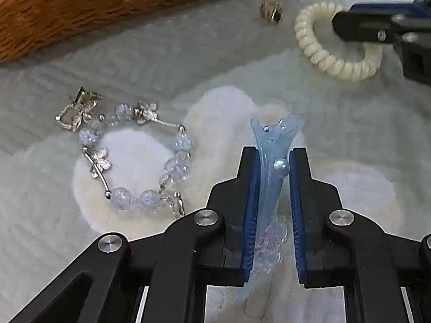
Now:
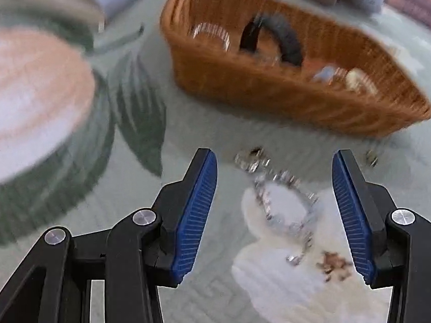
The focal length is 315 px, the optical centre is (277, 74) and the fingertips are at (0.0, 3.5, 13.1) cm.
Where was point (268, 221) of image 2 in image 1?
[110, 201]
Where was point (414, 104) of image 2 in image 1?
out of view
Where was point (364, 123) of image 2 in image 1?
out of view
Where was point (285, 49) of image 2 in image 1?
out of view
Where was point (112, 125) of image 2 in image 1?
out of view
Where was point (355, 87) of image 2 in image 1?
out of view
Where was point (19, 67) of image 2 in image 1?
out of view
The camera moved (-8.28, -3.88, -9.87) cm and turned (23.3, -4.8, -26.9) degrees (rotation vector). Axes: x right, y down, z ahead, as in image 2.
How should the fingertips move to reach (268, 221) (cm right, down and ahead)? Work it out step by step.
Match in image 1: (110, 201)
Lens distortion: too large to triangulate
Depth by eye: about 19.6 cm
Right of the camera: about -0.6 cm
Down from the camera: about 9.9 cm
Offset = (right, down, depth) - fingertips = (-0.6, 9.9, 19.6) - (0.0, 3.5, 13.1) = (-0.6, 6.4, 6.5) cm
Between the fingers? no
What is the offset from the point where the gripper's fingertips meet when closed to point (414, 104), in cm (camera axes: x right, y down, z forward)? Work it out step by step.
Match in image 1: out of view, so can't triangulate
Depth by eye: about 33.3 cm
Right of the camera: about 15.5 cm
Down from the camera: about 3.3 cm
Offset = (right, down, depth) - fingertips = (15.5, 3.3, 33.3) - (0.0, 3.5, 13.1) = (15.5, -0.2, 20.2) cm
Between the fingers? no
